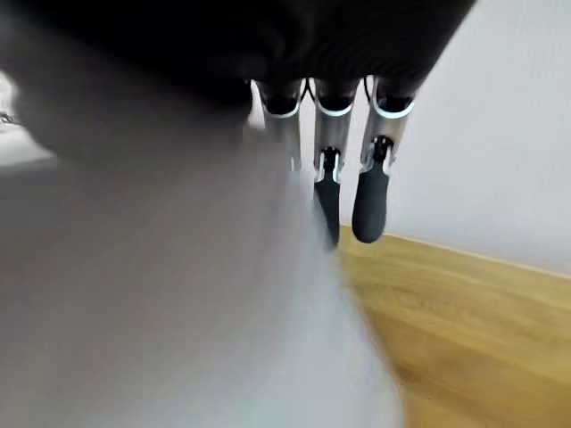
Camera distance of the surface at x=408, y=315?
Roughly 13.5 cm.
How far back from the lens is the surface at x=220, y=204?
Roughly 10.6 cm.
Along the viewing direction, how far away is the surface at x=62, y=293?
Roughly 9.4 cm.
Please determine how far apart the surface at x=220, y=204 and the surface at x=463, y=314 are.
Roughly 12.5 cm.
